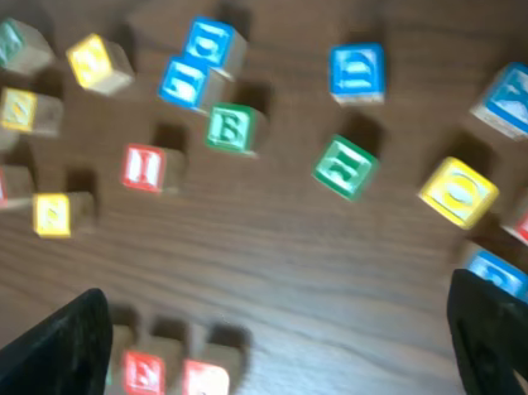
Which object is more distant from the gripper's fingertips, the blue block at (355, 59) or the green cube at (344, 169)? blue block
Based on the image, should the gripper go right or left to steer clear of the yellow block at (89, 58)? right
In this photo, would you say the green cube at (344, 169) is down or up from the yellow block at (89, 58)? down
